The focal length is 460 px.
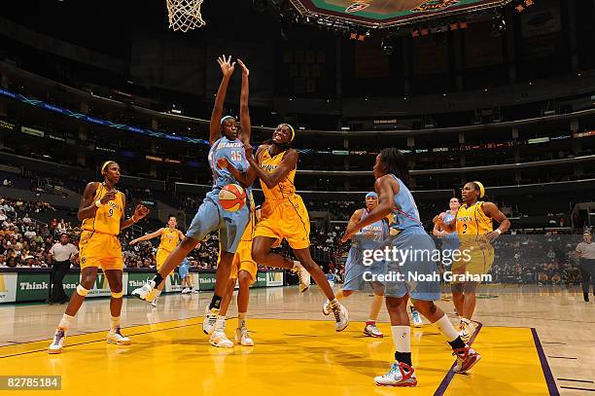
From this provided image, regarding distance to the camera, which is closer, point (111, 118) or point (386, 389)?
point (386, 389)

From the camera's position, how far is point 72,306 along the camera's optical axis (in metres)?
5.06

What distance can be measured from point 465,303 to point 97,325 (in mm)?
5443

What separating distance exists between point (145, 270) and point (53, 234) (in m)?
8.47

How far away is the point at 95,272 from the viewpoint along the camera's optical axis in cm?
532

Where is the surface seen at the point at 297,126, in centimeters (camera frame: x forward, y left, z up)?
(4284, 4, 666)

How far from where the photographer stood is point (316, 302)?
1320 cm

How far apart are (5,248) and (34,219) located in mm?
6307

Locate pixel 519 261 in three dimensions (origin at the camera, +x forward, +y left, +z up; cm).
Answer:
(2853, -1369, -389)

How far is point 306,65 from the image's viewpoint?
142 ft

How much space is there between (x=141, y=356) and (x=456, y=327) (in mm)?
4733

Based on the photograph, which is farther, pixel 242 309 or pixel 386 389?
pixel 242 309

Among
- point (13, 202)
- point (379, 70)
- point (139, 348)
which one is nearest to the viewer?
point (139, 348)

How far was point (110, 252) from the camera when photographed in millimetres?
5441

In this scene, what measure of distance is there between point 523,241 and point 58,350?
3159 cm

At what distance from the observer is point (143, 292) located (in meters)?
4.70

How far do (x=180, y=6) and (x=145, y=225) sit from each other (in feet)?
71.8

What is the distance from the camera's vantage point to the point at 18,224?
21.0 m

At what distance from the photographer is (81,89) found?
109 feet

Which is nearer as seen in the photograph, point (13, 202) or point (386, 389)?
point (386, 389)

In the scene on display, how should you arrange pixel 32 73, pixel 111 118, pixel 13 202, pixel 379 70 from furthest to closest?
pixel 379 70, pixel 111 118, pixel 32 73, pixel 13 202

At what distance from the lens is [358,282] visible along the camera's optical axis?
23.3 feet

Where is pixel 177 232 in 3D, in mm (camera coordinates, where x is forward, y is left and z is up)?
(12945, 3358, -952)
